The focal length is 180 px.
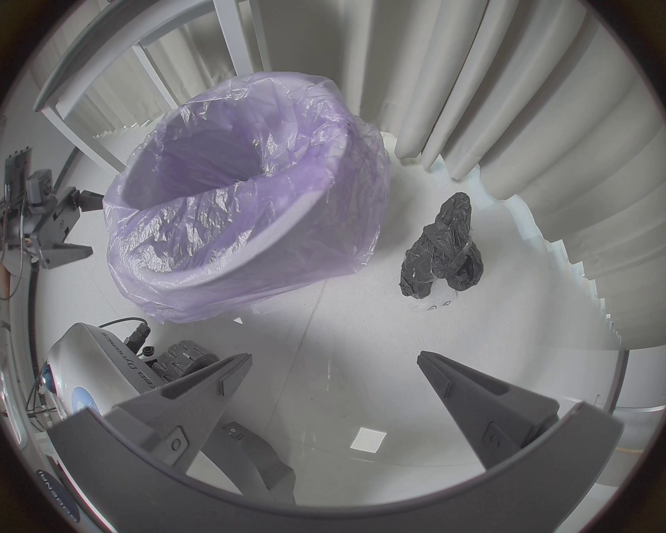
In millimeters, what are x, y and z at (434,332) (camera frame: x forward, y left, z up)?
(305, -195, -122)

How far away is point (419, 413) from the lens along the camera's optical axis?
268mm

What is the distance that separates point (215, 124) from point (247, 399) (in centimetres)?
44.4

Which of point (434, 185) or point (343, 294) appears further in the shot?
point (434, 185)

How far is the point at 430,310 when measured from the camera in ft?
1.021

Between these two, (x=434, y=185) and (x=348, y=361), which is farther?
(x=434, y=185)

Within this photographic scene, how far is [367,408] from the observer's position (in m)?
0.273

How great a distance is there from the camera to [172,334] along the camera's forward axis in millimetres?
288

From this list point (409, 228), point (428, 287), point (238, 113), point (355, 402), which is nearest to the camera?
point (238, 113)

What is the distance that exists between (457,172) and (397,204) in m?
0.178

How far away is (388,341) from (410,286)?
0.121 metres

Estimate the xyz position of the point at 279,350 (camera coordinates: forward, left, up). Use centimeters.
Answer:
(29.5, 9.5, -14.6)

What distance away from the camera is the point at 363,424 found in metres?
0.265

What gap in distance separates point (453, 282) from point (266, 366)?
1.080 ft

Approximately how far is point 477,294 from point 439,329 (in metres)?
0.123

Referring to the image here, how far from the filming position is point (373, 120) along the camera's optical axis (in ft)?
1.090

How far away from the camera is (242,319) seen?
30.6 cm

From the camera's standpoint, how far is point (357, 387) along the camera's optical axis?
28.4cm

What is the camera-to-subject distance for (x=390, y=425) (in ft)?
0.864

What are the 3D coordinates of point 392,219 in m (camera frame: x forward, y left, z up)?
(0.354, -0.124, 0.102)

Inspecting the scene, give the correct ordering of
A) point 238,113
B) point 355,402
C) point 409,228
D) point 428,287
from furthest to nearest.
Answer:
1. point 409,228
2. point 355,402
3. point 428,287
4. point 238,113

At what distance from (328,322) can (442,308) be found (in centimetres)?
22.6

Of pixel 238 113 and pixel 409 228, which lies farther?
pixel 409 228
